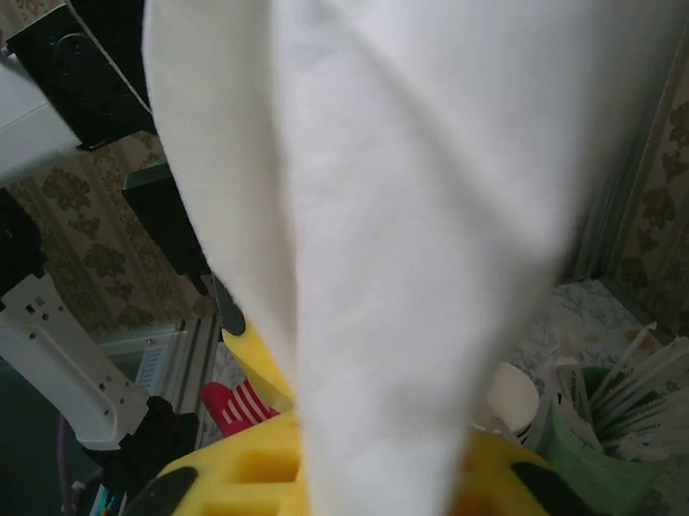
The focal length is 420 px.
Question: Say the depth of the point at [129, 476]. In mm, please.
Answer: Roughly 451 millimeters.

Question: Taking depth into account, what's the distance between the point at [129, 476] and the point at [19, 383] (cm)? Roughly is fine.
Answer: Roughly 31 centimeters.

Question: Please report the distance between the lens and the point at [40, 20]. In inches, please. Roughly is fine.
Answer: Roughly 7 inches.

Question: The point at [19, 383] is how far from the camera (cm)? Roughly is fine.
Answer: Roughly 62 centimeters.

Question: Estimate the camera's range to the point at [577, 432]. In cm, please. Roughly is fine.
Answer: Roughly 38 centimeters.

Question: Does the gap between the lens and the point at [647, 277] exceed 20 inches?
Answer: Yes.

